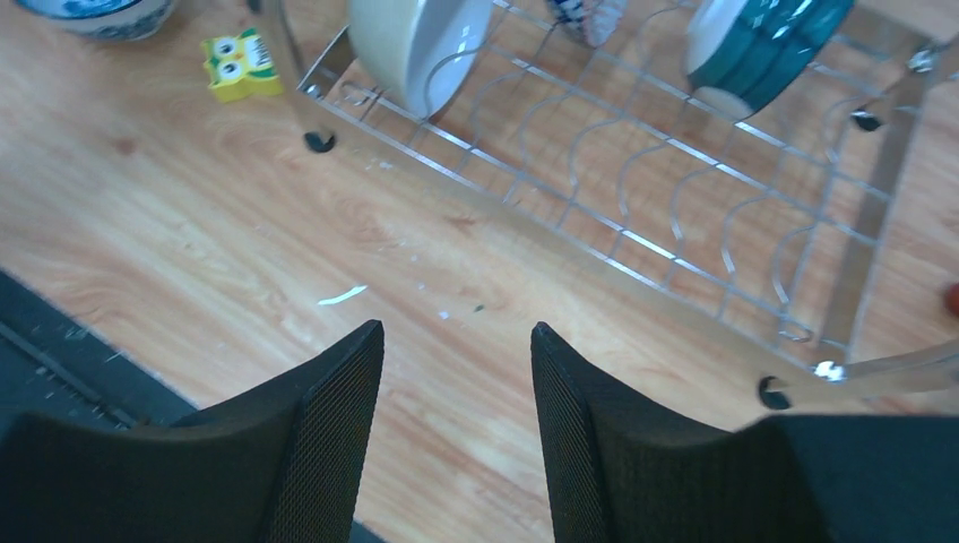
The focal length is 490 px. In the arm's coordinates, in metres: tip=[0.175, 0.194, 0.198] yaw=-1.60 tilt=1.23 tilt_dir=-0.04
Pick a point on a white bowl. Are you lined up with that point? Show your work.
White bowl: at (414, 36)
Spot straight below the gripper: (454, 396)
Gap right in the picture ≈ -0.025 m
Gap up in the picture ≈ 0.173 m
Picture right, in the arm's axes = (cos(yaw), sin(yaw)) = (cos(-1.60), sin(-1.60)) = (-0.029, -1.000)
Picture up, in the arm's axes = (-sin(yaw), cos(yaw)) = (1.000, -0.029)
Move = gap right · picture right + gap up · picture up = -0.025 · (-0.029, -1.000) + 0.173 · (1.000, -0.029) = (0.174, 0.020) m
New position = tip + move = (0.175, 0.194) + (0.174, 0.020) = (0.349, 0.214) m
Distance to move = √(0.174² + 0.020²) = 0.175 m
Lined up (within 0.02 m)? 0.175 ≥ 0.02, so no
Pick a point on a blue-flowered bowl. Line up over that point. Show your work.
Blue-flowered bowl: at (121, 27)
Spot straight below the gripper: (454, 396)
Gap right in the picture ≈ -0.248 m
Gap up in the picture ≈ 0.252 m
Picture right, in the arm's axes = (cos(yaw), sin(yaw)) = (cos(-1.60), sin(-1.60)) = (-0.029, -1.000)
Picture up, in the arm's axes = (-sin(yaw), cos(yaw)) = (1.000, -0.029)
Move = gap right · picture right + gap up · picture up = -0.248 · (-0.029, -1.000) + 0.252 · (1.000, -0.029) = (0.259, 0.241) m
New position = tip + move = (0.175, 0.194) + (0.259, 0.241) = (0.434, 0.435) m
Distance to move = √(0.259² + 0.241²) = 0.354 m
Lined up before the move (within 0.02 m)? 0.354 ≥ 0.02, so no
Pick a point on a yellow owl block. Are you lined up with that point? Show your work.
Yellow owl block: at (238, 65)
Spot straight below the gripper: (454, 396)
Gap right in the picture ≈ -0.172 m
Gap up in the picture ≈ 0.243 m
Picture right, in the arm's axes = (cos(yaw), sin(yaw)) = (cos(-1.60), sin(-1.60)) = (-0.029, -1.000)
Picture up, in the arm's axes = (-sin(yaw), cos(yaw)) = (1.000, -0.029)
Move = gap right · picture right + gap up · picture up = -0.172 · (-0.029, -1.000) + 0.243 · (1.000, -0.029) = (0.248, 0.165) m
New position = tip + move = (0.175, 0.194) + (0.248, 0.165) = (0.423, 0.359) m
Distance to move = √(0.248² + 0.165²) = 0.298 m
Lined up (within 0.02 m)? 0.298 ≥ 0.02, so no
